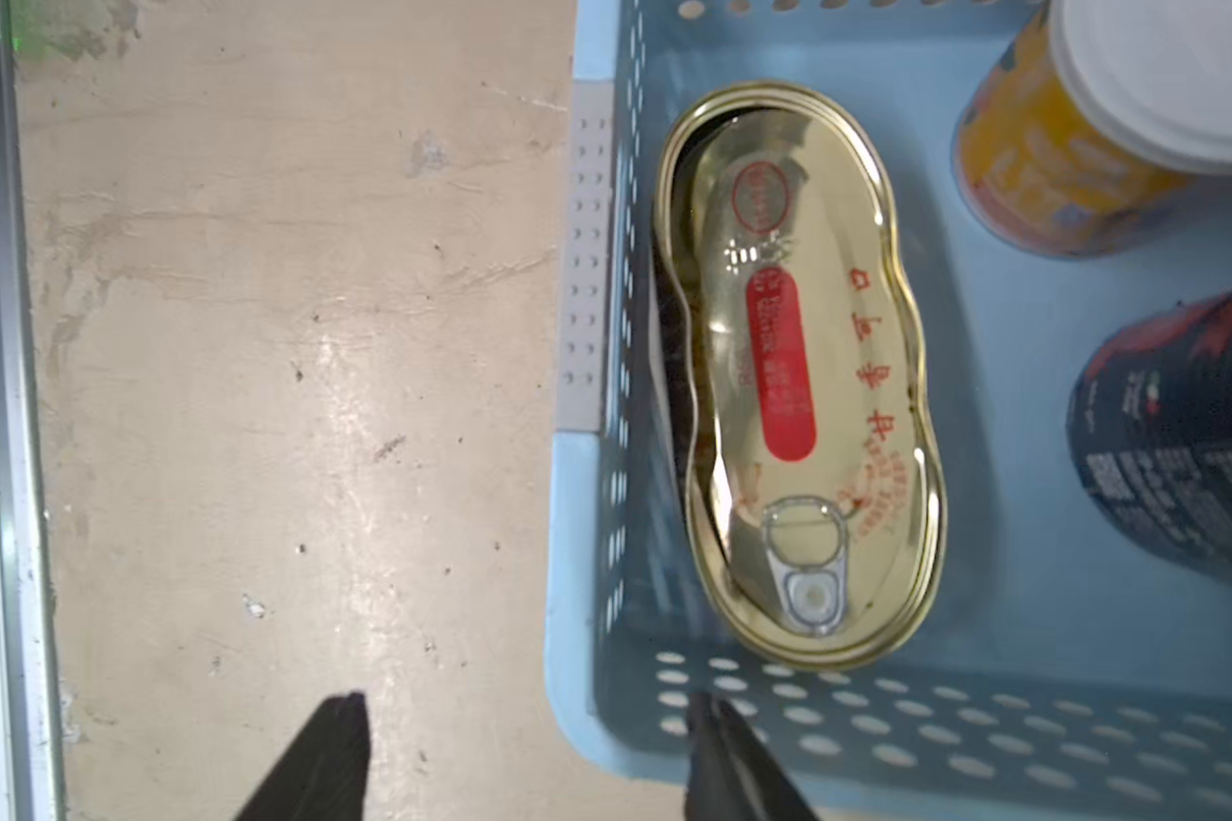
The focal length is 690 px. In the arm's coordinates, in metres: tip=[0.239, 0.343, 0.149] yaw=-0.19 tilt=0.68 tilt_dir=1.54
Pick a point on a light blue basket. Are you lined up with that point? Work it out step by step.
Light blue basket: at (1108, 700)
Spot straight below the gripper: (559, 660)
Error right in the image ≈ 0.155 m
Error up in the image ≈ -0.020 m
Image right, in the arm's axes = (cos(yaw), sin(yaw)) = (cos(-0.19), sin(-0.19)) = (0.982, -0.189)
Image up, in the arm's axes = (-sin(yaw), cos(yaw)) = (0.189, 0.982)
Move = error right × image right + error up × image up = 0.155 × (0.982, -0.189) + (-0.020) × (0.189, 0.982) = (0.148, -0.049) m
Target = tip + move = (0.239, 0.343) + (0.148, -0.049) = (0.387, 0.294) m
Distance to move = √(0.148² + (-0.049)²) = 0.156 m
Lined up (within 0.02 m)? 0.156 ≥ 0.02, so no
